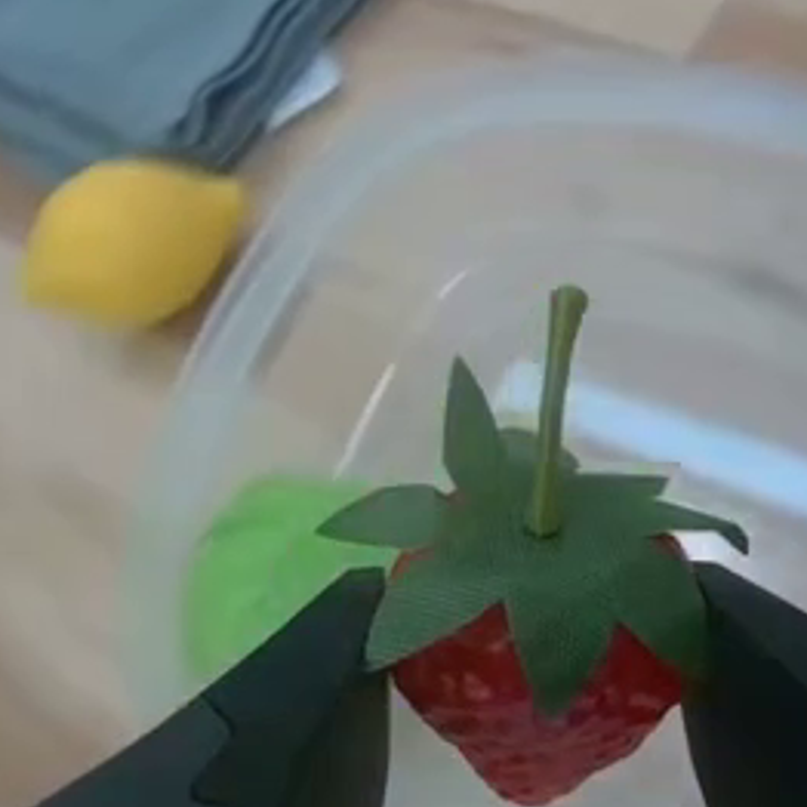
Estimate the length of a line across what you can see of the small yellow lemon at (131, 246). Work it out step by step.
Real size ≈ 4.2 cm
Opposite edges: (113, 320), (153, 162)
Size in pixels = sqrt((153 - 113)^2 + (320 - 162)^2) = 163 px
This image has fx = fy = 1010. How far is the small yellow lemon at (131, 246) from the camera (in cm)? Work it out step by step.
Depth = focal length * real size / size in pixels = 1010 * 4.2 / 163 = 26.0 cm
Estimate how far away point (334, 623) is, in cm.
8.9
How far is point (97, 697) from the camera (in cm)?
24.8
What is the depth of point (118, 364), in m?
0.284
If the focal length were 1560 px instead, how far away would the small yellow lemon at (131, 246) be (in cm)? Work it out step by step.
Depth = focal length * real size / size in pixels = 1560 * 4.2 / 163 = 40.2 cm
